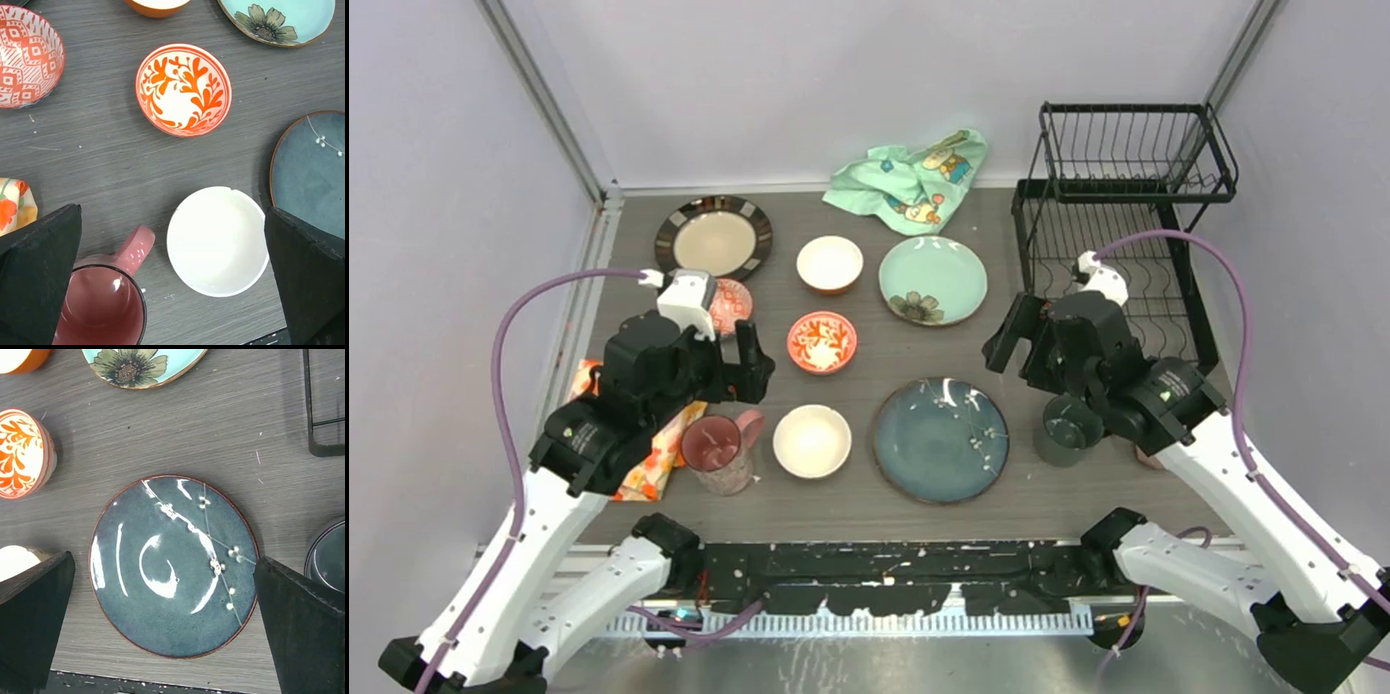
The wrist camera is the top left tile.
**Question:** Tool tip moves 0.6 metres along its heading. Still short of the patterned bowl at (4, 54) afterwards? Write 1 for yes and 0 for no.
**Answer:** 0

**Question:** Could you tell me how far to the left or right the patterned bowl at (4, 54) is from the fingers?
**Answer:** Should be 8 inches to the left.

